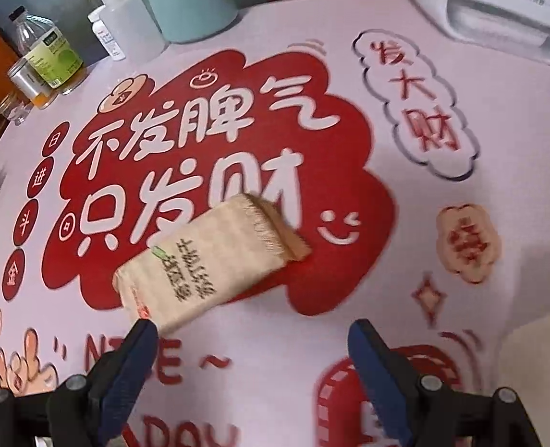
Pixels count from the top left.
depth of point <243, 26> relative to point <280, 364>, how much more
Measure in mm. Roughly is fine.
177 millimetres.
I need to know which of point <307, 283> and point <231, 42> is farther from the camera.
Point <231, 42>.
Range to point <170, 393>? Measure in mm. Roughly is fine.
159 millimetres.
Point <243, 26> from point <396, 267>, distance? Measure in mm. Roughly is fine.
358 millimetres.
what depth is point <193, 12> at
Measure in mm. Roughly is fine.
297 millimetres.
Estimate depth: point <396, 267>. Measure in mm. Roughly is fine.
172 millimetres.
